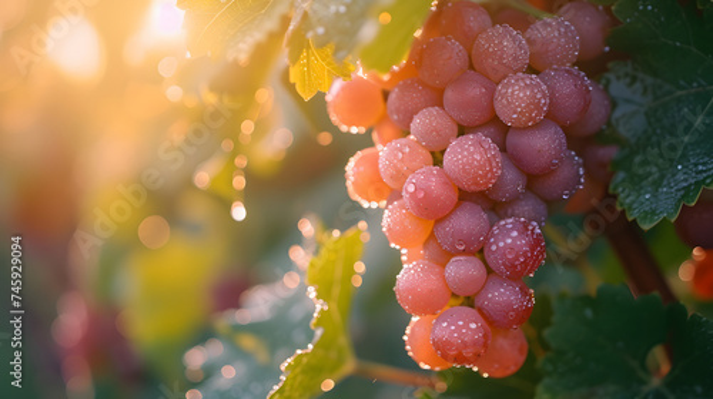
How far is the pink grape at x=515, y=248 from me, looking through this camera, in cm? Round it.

I'd say 29 centimeters.

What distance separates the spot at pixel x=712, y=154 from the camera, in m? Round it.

I'd say 0.31 meters.

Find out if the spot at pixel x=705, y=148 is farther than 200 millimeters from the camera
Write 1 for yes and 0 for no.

1

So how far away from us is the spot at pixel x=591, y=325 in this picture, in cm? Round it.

Roughly 34 centimeters.

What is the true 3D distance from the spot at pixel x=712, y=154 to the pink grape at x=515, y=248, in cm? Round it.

Looks like 8 centimeters.

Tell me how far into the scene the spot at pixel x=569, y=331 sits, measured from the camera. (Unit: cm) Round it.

Depth: 34 centimeters.

